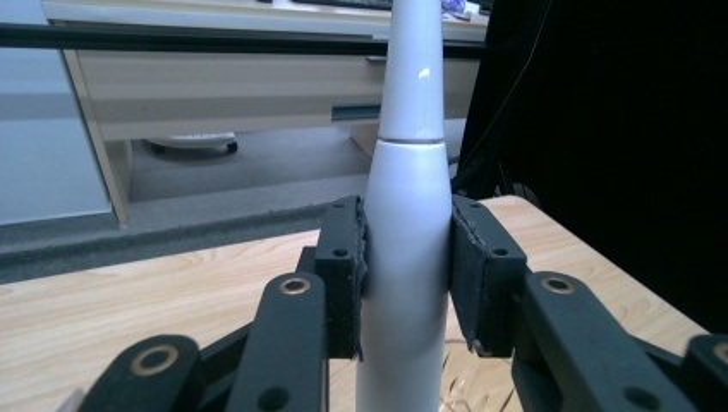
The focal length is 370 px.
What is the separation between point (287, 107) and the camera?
1.311 meters

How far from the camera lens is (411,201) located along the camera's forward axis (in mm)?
90

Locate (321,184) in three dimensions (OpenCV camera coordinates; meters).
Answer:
(-0.177, -0.090, 1.622)

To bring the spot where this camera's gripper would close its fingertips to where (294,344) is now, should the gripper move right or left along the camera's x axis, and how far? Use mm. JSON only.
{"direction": "left", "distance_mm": 21}

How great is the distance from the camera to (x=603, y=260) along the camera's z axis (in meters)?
0.499

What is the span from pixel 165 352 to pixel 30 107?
4.279 feet

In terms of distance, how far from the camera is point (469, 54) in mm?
1139

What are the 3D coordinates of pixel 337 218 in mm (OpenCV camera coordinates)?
(-6, 3, 91)

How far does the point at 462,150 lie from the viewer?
1.425 m

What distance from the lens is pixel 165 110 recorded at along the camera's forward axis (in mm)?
1162

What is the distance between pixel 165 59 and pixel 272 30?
323mm

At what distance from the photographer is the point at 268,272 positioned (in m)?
0.411

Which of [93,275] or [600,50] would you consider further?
[600,50]

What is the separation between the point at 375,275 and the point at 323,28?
1.258 meters

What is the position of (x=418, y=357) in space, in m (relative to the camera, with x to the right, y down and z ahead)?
(0.015, 0.040, 0.098)

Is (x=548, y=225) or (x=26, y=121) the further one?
(x=26, y=121)

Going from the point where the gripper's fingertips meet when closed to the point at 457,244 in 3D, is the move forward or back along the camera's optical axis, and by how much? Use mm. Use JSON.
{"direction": "back", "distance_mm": 20}

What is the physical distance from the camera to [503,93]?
4.070ft

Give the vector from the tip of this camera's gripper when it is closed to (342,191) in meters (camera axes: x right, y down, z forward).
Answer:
(-0.096, -0.066, 1.486)

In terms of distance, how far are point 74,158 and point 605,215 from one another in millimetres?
1592

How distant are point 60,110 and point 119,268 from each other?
3.037 ft

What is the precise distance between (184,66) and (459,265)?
124.1cm

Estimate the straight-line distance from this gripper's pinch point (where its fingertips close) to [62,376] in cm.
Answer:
33.3

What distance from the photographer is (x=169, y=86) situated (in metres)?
1.126

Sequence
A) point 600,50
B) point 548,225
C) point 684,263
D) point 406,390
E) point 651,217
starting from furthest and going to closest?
point 600,50 → point 651,217 → point 684,263 → point 548,225 → point 406,390

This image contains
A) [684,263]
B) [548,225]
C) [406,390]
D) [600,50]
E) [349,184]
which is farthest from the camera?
[349,184]

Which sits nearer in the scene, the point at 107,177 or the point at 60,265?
the point at 60,265
